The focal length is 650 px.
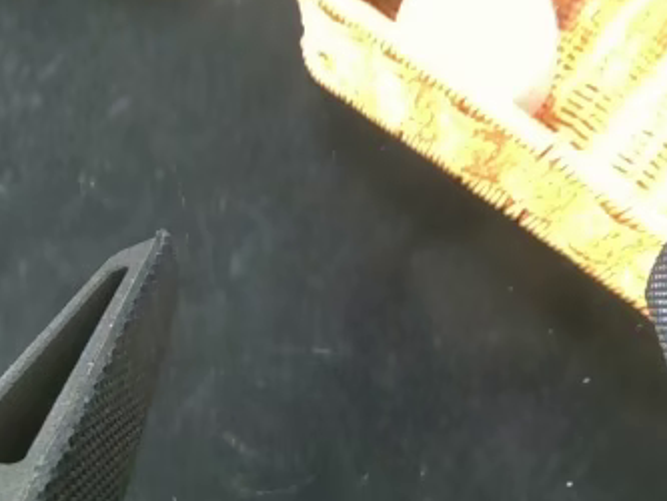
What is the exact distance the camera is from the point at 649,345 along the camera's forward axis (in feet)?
0.813

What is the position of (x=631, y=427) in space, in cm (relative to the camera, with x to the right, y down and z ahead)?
(11.4, 6.8, 23.9)

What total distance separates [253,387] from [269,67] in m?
0.147

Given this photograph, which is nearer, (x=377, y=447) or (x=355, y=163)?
(x=377, y=447)

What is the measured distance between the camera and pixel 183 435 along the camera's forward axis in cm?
25.9

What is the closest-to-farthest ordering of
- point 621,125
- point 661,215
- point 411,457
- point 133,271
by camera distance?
1. point 133,271
2. point 661,215
3. point 411,457
4. point 621,125

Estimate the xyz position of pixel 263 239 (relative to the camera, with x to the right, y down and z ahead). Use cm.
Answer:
(-2.9, -0.4, 28.1)

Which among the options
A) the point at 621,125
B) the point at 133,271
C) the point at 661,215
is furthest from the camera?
the point at 621,125

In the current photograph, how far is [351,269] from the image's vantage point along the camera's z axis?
0.893 ft

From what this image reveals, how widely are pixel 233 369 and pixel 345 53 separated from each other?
0.443ft

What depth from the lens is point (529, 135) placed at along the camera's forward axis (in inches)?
8.20

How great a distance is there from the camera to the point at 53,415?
0.281 feet

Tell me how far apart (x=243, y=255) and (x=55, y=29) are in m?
0.153

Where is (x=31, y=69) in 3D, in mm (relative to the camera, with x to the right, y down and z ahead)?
(-144, -86, 322)

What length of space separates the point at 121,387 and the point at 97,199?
21.4cm

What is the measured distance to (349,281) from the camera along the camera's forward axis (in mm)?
271

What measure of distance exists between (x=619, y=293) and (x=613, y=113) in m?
0.079

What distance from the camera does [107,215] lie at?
0.293 meters

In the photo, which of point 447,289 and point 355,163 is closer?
point 447,289

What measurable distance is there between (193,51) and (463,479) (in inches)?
8.91

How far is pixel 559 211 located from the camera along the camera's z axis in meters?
0.241

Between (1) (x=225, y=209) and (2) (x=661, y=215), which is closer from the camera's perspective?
(2) (x=661, y=215)

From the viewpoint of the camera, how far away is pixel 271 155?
29.3 cm
